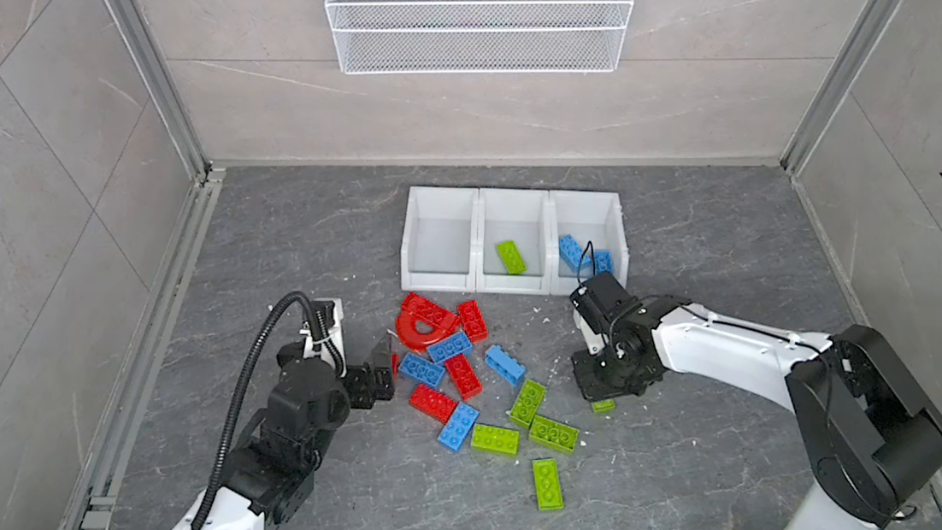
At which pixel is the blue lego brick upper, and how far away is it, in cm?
(456, 344), 95.8 cm
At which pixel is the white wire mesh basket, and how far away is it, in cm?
(570, 24), 89.7 cm
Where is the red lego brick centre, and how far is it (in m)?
(457, 366), 0.936 m
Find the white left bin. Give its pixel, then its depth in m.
(438, 251), 1.088 m
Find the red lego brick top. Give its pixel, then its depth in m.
(470, 313), 0.999 m
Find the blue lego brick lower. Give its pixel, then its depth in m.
(455, 430), 0.881 m
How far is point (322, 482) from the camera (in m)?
0.85
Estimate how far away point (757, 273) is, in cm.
107.7
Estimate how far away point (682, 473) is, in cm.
86.0
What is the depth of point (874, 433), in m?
0.48
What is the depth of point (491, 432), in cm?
87.6
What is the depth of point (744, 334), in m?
0.58
